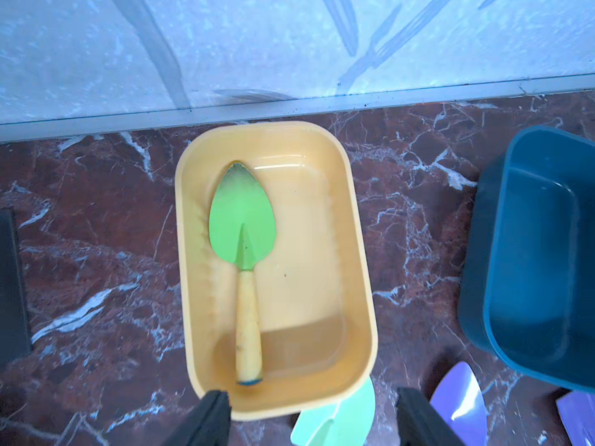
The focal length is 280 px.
Where does the single green shovel seen at (245, 230) sit laterally compared with the fingertips (cm)? Should be 7.2 centimeters left.
my fingertips and the yellow box seen at (303, 278), less than 10 centimeters apart? No
Looking down the gripper's axis, how far ahead of the tips is the single green shovel seen at (245, 230) (cm)? About 21.9 centimeters.
